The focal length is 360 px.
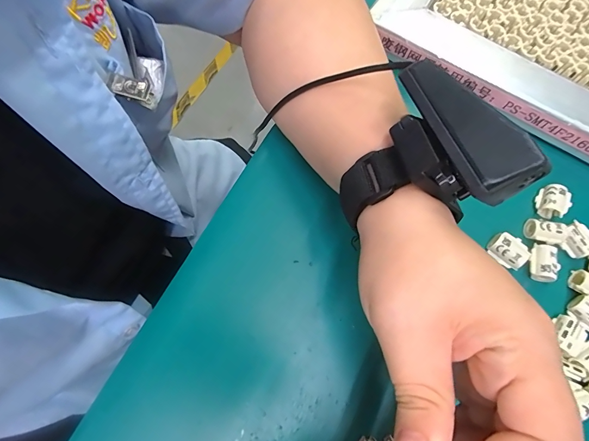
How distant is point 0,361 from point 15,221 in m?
0.083

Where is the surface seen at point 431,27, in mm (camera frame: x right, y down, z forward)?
(106, -150, 279)

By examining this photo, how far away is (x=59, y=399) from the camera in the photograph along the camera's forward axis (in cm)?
34.8

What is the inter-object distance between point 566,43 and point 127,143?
0.337m

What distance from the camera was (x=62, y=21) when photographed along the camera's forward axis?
0.168 metres

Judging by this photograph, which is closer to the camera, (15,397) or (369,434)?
(369,434)

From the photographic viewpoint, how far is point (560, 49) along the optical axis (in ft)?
0.928

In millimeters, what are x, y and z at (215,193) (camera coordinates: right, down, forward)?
(-102, -36, 461)

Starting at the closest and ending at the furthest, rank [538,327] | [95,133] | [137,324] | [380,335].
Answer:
[538,327], [380,335], [95,133], [137,324]

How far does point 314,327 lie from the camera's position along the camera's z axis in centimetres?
22.9

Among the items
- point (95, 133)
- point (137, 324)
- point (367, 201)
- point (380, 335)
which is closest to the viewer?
point (380, 335)

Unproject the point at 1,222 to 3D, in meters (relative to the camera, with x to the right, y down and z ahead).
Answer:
(-0.143, 0.001, 0.173)

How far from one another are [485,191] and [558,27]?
0.247m

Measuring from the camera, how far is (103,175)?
21.6cm

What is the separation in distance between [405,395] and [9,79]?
21.4 centimetres

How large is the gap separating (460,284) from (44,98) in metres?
0.206

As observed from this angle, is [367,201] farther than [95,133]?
No

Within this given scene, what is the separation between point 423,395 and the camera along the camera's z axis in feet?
0.440

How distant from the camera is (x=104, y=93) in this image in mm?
199

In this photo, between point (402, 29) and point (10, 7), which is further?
point (402, 29)

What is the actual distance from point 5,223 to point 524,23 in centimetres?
38.2

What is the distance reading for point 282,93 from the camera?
0.763ft

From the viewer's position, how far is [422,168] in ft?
0.504
